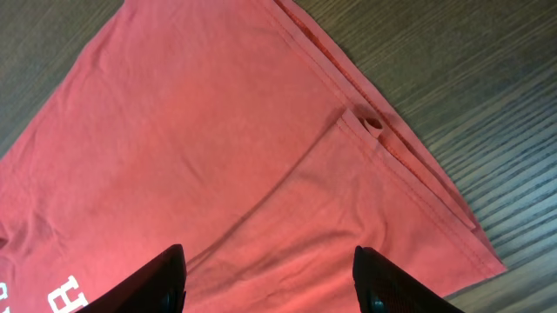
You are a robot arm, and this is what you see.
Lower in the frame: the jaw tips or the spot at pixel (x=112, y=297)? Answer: The spot at pixel (x=112, y=297)
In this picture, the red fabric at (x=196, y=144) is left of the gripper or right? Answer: Left
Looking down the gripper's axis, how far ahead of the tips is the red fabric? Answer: Roughly 171 mm
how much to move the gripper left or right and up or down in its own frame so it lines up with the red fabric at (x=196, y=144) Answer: Left by 75 mm / down by 29 mm
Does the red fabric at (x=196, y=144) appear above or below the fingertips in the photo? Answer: Above
